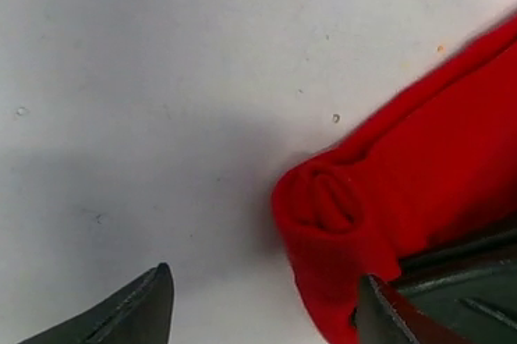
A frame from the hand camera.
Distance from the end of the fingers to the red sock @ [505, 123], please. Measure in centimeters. About 10.7cm
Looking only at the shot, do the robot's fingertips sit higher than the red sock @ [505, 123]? No
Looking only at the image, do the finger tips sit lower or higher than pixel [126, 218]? Lower
